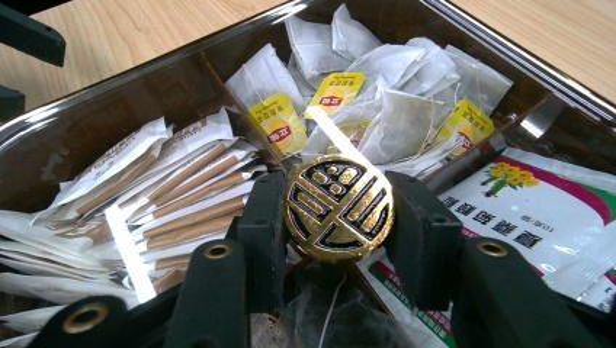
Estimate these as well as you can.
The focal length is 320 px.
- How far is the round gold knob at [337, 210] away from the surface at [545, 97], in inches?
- 5.1 inches
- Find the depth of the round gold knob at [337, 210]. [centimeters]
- 7.9 centimeters
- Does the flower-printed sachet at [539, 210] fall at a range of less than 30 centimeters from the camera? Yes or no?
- yes
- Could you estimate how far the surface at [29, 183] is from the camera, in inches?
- 6.1 inches
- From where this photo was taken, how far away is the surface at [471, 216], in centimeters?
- 13.4 centimeters
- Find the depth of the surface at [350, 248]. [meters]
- 0.074 meters
